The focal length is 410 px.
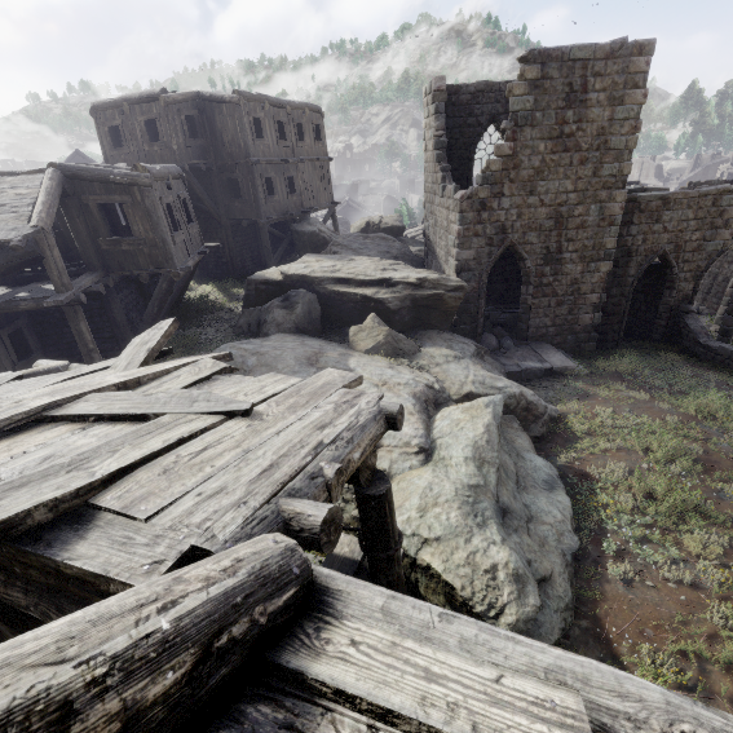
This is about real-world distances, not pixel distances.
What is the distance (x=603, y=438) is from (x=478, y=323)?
6998mm

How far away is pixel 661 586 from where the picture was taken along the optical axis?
22.2 feet

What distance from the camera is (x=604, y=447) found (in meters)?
10.6

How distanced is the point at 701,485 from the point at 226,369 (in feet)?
33.9

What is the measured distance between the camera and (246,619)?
4.47 feet

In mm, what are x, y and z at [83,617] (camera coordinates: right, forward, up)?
(-741, 1052, -659)

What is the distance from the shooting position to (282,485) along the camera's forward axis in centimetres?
263

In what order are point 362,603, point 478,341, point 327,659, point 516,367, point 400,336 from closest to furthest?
1. point 327,659
2. point 362,603
3. point 400,336
4. point 516,367
5. point 478,341

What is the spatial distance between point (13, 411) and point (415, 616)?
372 centimetres

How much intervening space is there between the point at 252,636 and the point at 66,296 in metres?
12.1

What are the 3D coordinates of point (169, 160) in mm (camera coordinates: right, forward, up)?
(-9324, 19925, 9716)

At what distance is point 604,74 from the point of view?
1351cm

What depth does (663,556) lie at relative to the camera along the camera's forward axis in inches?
283

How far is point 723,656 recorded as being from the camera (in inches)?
219

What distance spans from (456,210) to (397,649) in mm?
15378

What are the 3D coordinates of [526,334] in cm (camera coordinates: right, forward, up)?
(654, 1699, 128)

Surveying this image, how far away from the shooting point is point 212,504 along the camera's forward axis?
7.89 feet

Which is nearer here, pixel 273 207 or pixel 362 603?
pixel 362 603

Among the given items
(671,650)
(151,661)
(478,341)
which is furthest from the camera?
(478,341)

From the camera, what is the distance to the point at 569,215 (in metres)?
15.1

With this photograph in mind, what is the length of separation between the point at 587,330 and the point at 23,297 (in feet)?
62.9

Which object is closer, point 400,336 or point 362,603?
point 362,603

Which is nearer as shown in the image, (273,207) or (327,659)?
(327,659)
